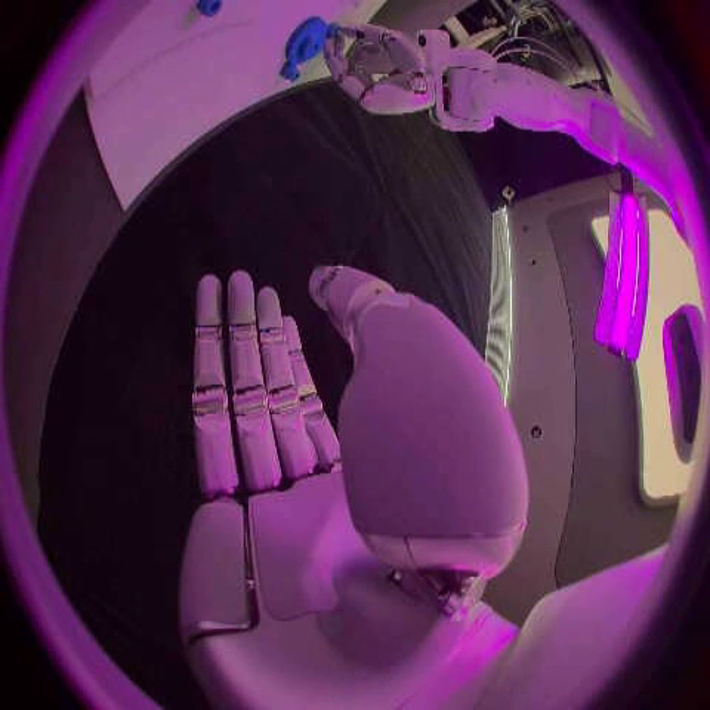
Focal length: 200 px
(1) Range to the surface at x=330, y=176? Measure in centimetres. Format: JSON
Solution: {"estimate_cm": 70.7}
(2) how much further back is the surface at x=411, y=209 compared to the surface at x=343, y=173
Measure in centimetres. Format: JSON
Solution: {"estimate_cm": 23.5}
(3) Estimate the camera's range to the surface at x=408, y=185. Measure in centimetres. Format: JSON
Solution: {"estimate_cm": 96.0}
